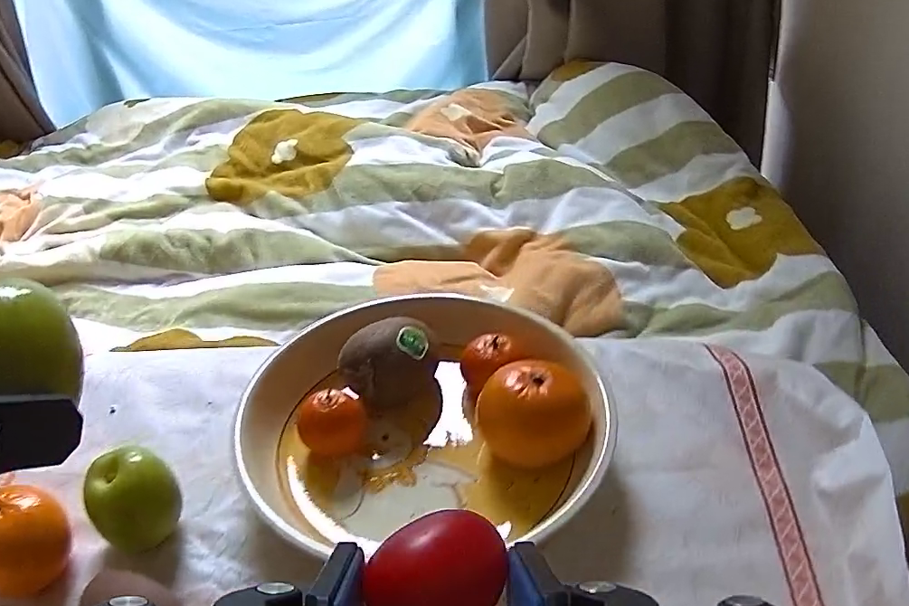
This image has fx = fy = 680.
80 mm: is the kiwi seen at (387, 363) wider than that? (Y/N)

N.

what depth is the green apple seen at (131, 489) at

306 mm.

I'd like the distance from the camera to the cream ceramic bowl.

391 mm.

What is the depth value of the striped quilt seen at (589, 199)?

839 mm.

